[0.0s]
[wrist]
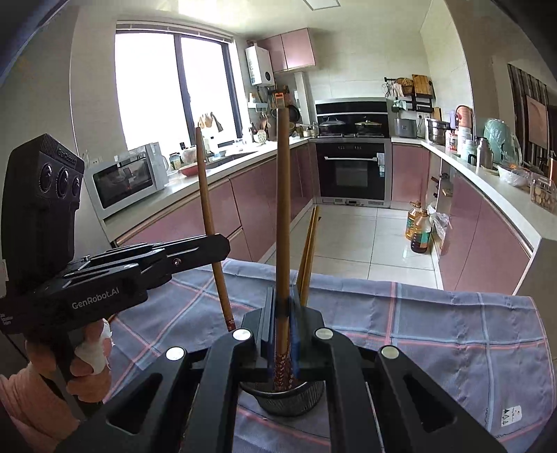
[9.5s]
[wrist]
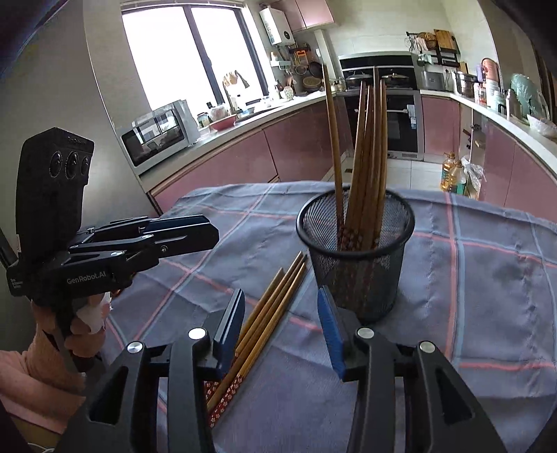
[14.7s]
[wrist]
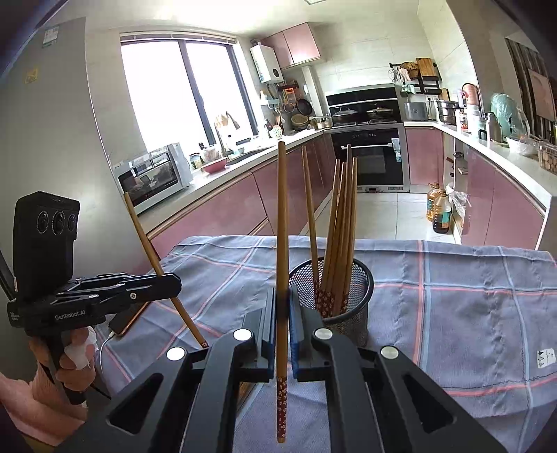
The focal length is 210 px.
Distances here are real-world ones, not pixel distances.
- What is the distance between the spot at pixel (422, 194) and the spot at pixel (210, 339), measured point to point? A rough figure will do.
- 2.4 meters
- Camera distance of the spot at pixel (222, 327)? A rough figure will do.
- 0.3 meters
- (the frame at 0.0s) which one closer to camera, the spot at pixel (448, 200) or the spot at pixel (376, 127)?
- the spot at pixel (448, 200)
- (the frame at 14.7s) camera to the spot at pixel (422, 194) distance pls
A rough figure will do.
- 1.9 meters
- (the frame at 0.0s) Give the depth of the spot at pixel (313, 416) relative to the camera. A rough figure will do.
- 0.2 meters
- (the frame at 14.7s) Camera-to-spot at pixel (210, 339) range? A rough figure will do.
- 0.3 meters
